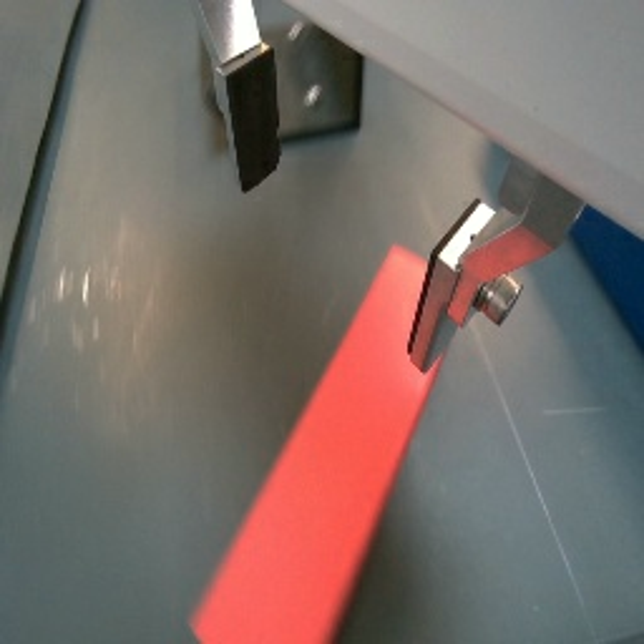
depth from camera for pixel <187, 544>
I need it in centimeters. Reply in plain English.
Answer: Approximately 16.3 centimetres.
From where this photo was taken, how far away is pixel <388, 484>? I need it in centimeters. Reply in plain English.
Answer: I'd estimate 14.8 centimetres.
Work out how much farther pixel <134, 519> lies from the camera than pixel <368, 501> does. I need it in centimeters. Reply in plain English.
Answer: Roughly 2.4 centimetres.
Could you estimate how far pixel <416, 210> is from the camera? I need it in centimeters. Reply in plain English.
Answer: Approximately 24.7 centimetres.
